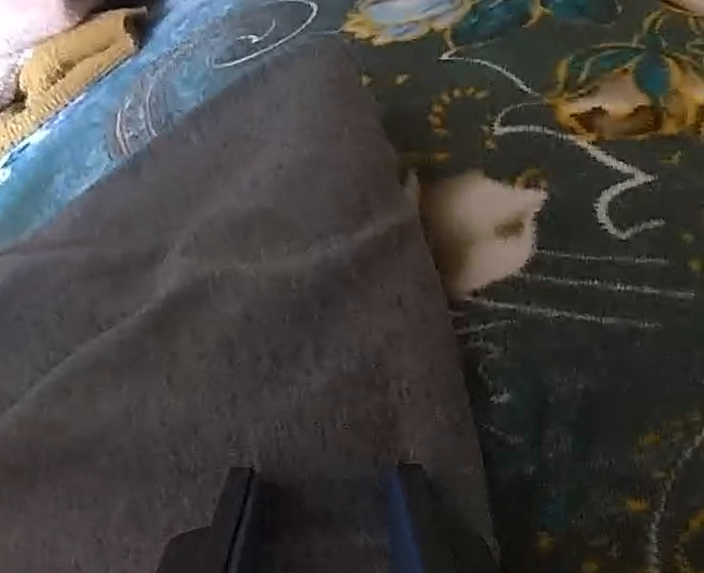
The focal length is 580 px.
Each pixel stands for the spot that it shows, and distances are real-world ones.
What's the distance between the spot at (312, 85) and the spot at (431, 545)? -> 149 millimeters
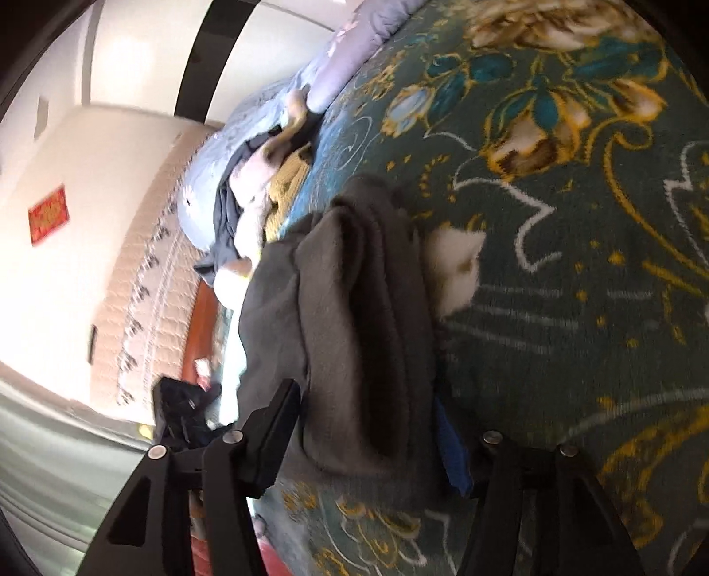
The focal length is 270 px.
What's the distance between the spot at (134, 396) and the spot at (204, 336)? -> 466 millimeters
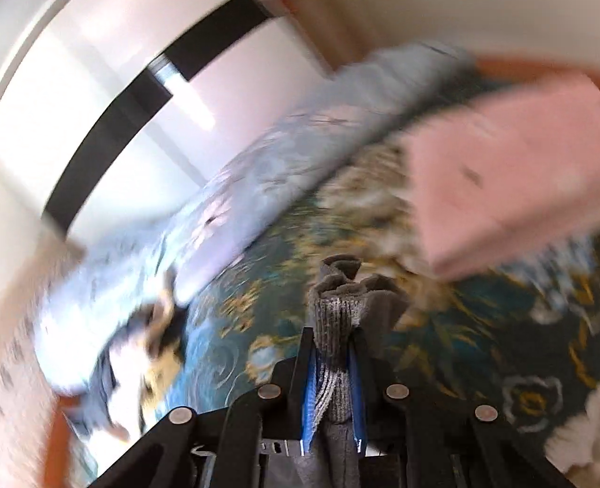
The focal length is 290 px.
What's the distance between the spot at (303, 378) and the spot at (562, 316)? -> 235 millimeters
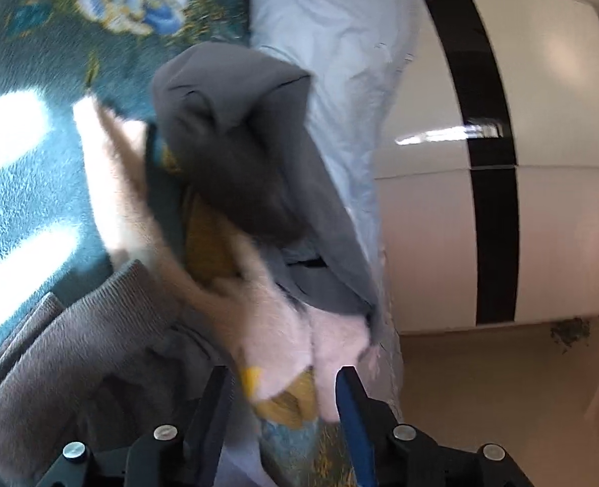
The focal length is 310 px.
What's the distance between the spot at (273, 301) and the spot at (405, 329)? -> 1883 millimeters
